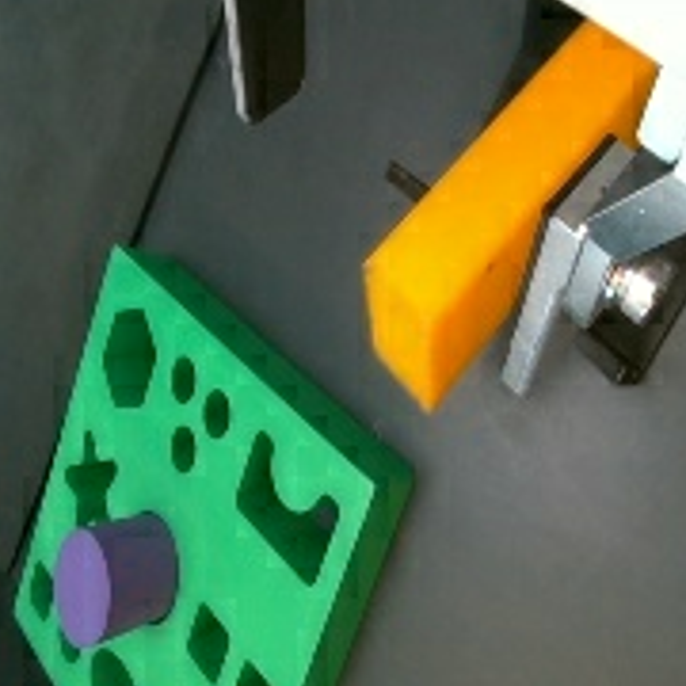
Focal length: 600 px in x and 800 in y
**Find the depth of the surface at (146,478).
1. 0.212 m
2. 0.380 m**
2. 0.380 m

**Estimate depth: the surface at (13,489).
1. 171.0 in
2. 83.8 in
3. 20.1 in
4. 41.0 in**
3. 20.1 in

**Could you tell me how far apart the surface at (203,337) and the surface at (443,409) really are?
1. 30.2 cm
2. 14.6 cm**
2. 14.6 cm

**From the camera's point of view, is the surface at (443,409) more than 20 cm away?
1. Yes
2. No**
1. Yes

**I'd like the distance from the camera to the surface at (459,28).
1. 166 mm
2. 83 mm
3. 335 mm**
3. 335 mm

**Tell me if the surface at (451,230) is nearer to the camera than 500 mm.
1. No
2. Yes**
2. Yes

